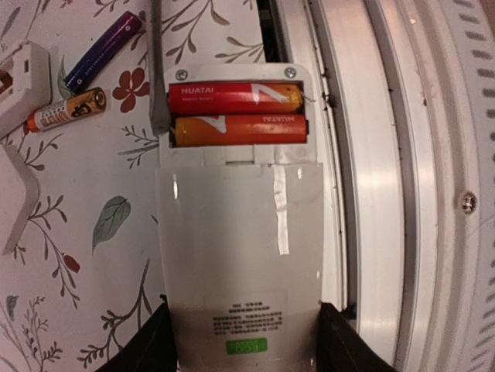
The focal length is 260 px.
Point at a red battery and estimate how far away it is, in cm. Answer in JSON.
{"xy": [203, 98], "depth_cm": 8.0}
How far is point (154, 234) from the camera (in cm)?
10.2
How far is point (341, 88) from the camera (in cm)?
9.6
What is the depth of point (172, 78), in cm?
8.0
